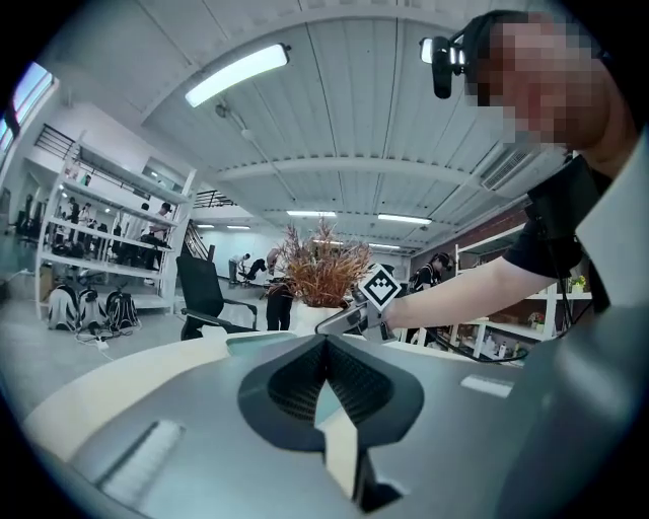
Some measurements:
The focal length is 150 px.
> When you look at this photo, can you tell me which of the two, the spot at (212, 294) or the spot at (267, 172), is positioned farther away from the camera that took it? Answer in a sentence.
The more distant is the spot at (267, 172).
> Find the distance between the spot at (321, 177) and the spot at (361, 179). Answer in a sentence.
My estimate is 2.5 ft.
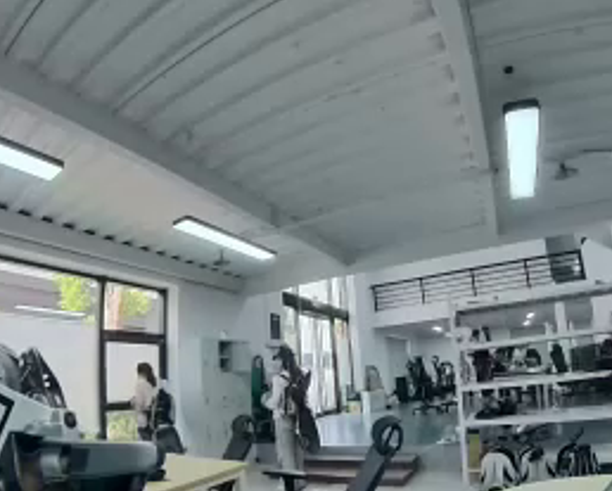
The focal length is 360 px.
> When you look at this photo, can you tell me which of the two, the spot at (520, 480) or the spot at (72, 228), is positioned farther away from the camera that took it? Answer in a sentence.
The more distant is the spot at (72, 228).
> Find the distance between the spot at (255, 41) and the spot at (558, 228). Answer in a sentence.
My estimate is 12.0 ft.
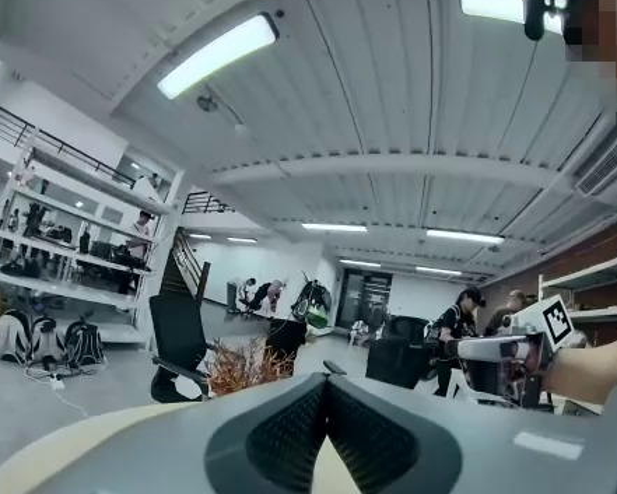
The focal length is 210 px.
> When you look at this photo, can you tell me which of the two, the spot at (500, 371) or the spot at (228, 288), is positioned farther away from the camera that took it? Answer in a sentence.
The more distant is the spot at (228, 288).
> Find the distance between the spot at (414, 165) and the spot at (140, 205). Answer in a sentence.
My estimate is 11.3 ft.
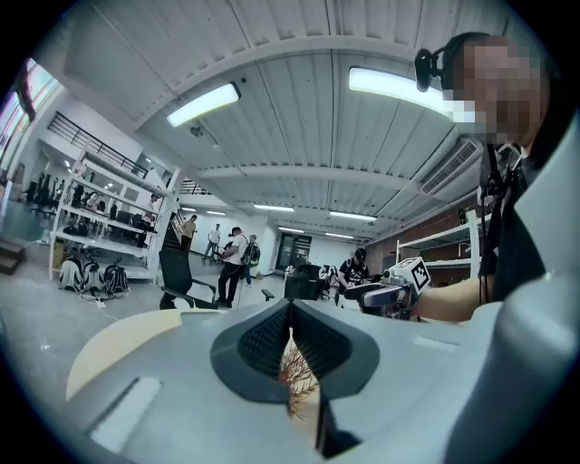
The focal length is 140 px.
> When you look at this photo, can you tell me which of the two, the spot at (260, 105) or the spot at (286, 137), is positioned farther away from the camera that took it? Answer in a sentence.
The more distant is the spot at (286, 137).
> Find the distance between the spot at (202, 152) and the spot at (401, 311). Answer in a sentence.
My estimate is 11.6 ft.
